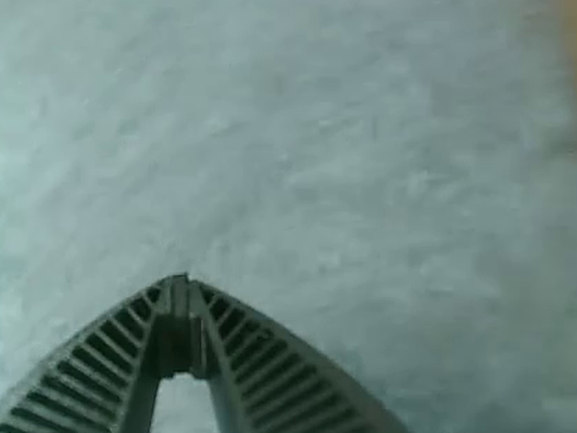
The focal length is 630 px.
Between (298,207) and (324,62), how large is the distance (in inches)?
3.37

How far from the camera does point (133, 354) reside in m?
0.10

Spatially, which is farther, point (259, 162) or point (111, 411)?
point (259, 162)

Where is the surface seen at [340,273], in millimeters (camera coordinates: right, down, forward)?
(19, 21, 242)

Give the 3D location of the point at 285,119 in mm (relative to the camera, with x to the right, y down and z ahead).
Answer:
(-1, -44, 282)

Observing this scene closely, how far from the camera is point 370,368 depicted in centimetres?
22.2

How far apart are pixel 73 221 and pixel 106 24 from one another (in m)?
0.12

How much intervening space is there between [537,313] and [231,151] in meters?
0.13

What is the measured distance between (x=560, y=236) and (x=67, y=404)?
0.21 meters

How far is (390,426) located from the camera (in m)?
0.09

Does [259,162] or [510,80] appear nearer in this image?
[259,162]

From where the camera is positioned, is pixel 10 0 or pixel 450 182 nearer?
pixel 450 182

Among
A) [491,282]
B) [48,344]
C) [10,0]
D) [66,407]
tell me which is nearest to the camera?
[66,407]

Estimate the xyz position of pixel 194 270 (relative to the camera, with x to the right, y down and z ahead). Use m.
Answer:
(-0.036, 0.021, 0.240)

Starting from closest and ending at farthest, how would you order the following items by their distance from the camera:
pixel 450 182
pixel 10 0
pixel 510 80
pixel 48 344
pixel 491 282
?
1. pixel 48 344
2. pixel 491 282
3. pixel 450 182
4. pixel 510 80
5. pixel 10 0

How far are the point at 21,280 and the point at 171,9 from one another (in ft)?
0.54

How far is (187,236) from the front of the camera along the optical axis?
247 millimetres

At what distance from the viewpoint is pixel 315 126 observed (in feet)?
0.92

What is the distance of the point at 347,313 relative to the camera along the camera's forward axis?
233mm

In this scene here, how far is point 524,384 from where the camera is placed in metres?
0.22

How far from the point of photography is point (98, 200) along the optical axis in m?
0.26

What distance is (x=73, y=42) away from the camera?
307mm
